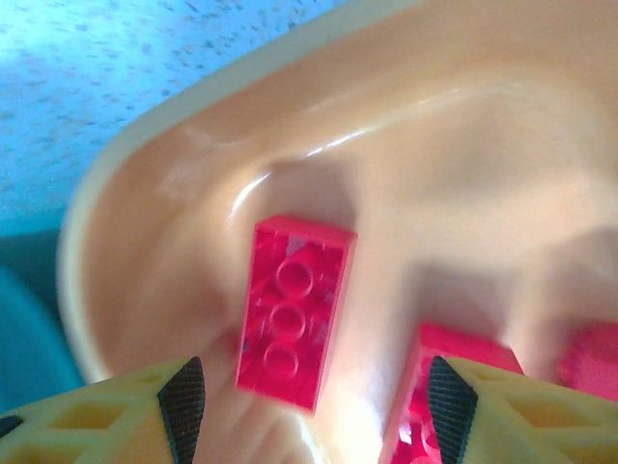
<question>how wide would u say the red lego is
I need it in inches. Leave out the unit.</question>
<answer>1.2</answer>
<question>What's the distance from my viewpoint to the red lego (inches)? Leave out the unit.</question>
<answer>5.0</answer>
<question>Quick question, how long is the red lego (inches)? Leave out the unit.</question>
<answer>2.5</answer>
